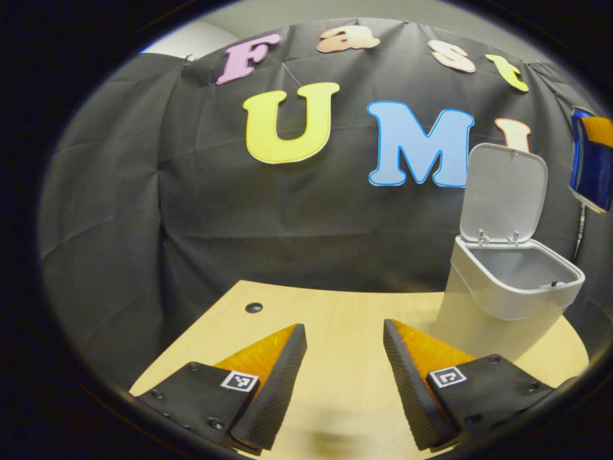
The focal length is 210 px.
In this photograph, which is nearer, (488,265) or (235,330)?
(488,265)

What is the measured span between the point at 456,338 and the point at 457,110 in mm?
785

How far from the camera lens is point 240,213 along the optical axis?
72.4cm

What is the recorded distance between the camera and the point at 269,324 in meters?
0.486

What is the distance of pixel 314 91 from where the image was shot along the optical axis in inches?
22.07

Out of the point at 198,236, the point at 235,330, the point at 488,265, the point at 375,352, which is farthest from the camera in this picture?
the point at 198,236

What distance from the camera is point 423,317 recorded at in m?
0.432

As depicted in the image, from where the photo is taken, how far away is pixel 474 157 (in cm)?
24.4

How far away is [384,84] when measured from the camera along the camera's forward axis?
1.641ft

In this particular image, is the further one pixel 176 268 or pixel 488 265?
pixel 176 268

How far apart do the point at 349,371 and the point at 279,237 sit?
1.733ft

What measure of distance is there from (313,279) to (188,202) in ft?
2.056

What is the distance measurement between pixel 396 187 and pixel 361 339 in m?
0.507

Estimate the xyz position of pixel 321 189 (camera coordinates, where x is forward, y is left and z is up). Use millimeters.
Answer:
(642, -46, 148)

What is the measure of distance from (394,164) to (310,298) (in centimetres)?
54.4

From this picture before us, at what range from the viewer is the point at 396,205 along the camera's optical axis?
0.595 metres

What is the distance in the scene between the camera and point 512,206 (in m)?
0.236

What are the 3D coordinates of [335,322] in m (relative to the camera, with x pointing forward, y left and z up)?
(0.475, -0.067, -0.273)

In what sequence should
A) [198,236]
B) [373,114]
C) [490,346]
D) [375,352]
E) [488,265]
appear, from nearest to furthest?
1. [490,346]
2. [488,265]
3. [375,352]
4. [373,114]
5. [198,236]

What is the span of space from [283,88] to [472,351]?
95.3 cm

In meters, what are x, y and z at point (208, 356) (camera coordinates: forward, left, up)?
(0.361, 0.254, -0.333)

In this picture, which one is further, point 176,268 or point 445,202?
point 176,268

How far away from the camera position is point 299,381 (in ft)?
0.997
